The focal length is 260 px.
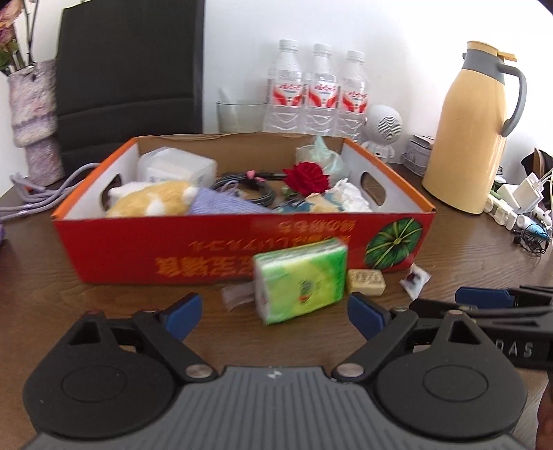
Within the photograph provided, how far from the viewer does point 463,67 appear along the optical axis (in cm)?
29.2

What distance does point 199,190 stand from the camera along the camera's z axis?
0.23 meters

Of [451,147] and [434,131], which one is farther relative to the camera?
[434,131]

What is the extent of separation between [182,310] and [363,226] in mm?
144

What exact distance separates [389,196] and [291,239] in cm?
15.1

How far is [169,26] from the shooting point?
25.0 cm

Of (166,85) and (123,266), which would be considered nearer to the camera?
(123,266)

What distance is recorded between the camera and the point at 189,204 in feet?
0.72

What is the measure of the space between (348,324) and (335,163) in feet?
0.75

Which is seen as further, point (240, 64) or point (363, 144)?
point (363, 144)

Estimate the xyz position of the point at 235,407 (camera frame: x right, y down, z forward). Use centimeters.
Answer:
(-0.9, 3.8, 4.6)

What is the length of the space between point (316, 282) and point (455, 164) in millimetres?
362

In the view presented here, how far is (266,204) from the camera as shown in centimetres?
30.9

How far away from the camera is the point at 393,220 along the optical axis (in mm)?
195

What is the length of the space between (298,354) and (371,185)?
0.24 metres

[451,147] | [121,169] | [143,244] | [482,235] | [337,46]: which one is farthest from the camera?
[337,46]

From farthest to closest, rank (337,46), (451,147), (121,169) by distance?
(337,46) → (451,147) → (121,169)

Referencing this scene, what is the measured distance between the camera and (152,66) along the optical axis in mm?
280

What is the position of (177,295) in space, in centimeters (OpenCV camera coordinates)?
(-7.9, 5.1, 19.5)

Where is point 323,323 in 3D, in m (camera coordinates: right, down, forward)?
(0.037, 0.069, 0.185)

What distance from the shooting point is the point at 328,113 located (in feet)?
1.37

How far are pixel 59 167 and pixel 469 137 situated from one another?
2.413 ft

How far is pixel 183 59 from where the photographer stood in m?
0.28
